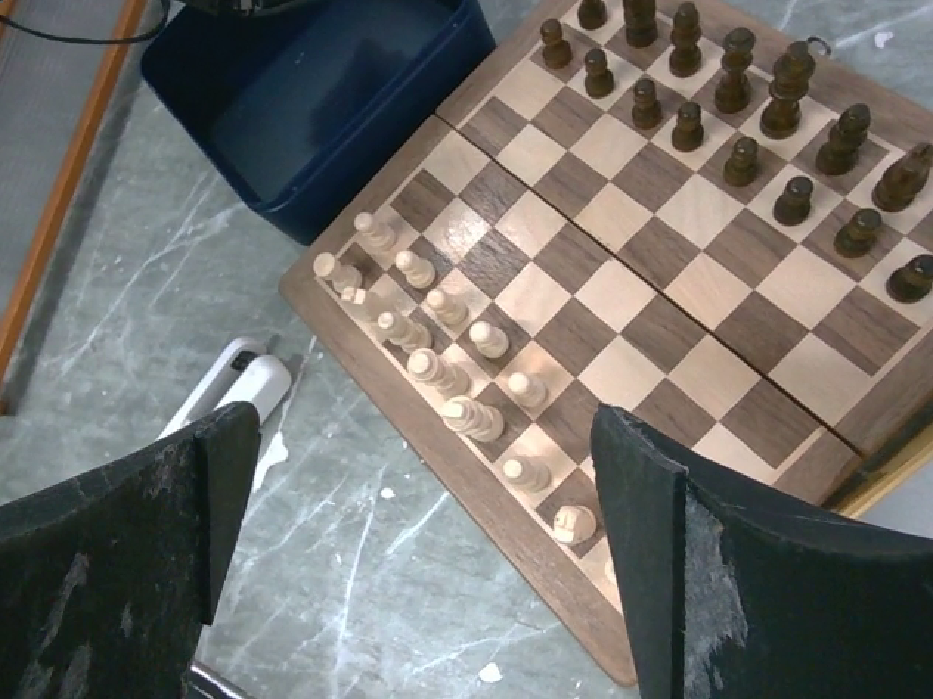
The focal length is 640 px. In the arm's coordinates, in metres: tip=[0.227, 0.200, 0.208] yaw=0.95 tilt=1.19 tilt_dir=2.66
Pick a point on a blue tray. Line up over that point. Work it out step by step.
Blue tray: at (300, 90)
Spot straight below the gripper: (558, 482)
Gap right in the picture ≈ -0.174 m
Gap up in the picture ≈ 0.283 m
Picture right, in the arm's axes = (cos(yaw), sin(yaw)) = (cos(0.95), sin(0.95)) = (0.582, 0.813)
Picture up, in the arm's axes = (-sin(yaw), cos(yaw)) = (-0.813, 0.582)
Move = gap right · picture right + gap up · picture up = -0.174 · (0.582, 0.813) + 0.283 · (-0.813, 0.582) = (-0.331, 0.023) m
Goal = tip + move = (0.227, 0.200) + (-0.331, 0.023) = (-0.104, 0.223) m
Distance to move = √((-0.331)² + 0.023²) = 0.332 m
Already lined up (within 0.02 m)? 0.332 ≥ 0.02, so no
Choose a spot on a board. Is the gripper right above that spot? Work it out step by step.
Board: at (856, 351)
Spot straight below the gripper: (558, 482)
Gap right in the picture ≈ 0.134 m
Gap up in the picture ≈ 0.052 m
Picture right, in the arm's axes = (cos(yaw), sin(yaw)) = (cos(0.95), sin(0.95)) = (0.582, 0.813)
Picture up, in the arm's axes = (-sin(yaw), cos(yaw)) = (-0.813, 0.582)
Move = gap right · picture right + gap up · picture up = 0.134 · (0.582, 0.813) + 0.052 · (-0.813, 0.582) = (0.036, 0.139) m
Goal = tip + move = (0.227, 0.200) + (0.036, 0.139) = (0.263, 0.339) m
Distance to move = √(0.036² + 0.139²) = 0.144 m
Lined up (within 0.02 m)? 0.144 ≥ 0.02, so no
